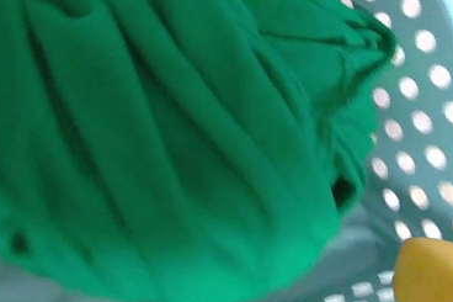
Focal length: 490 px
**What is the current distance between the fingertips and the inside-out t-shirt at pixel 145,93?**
About 0.052 m straight-line.

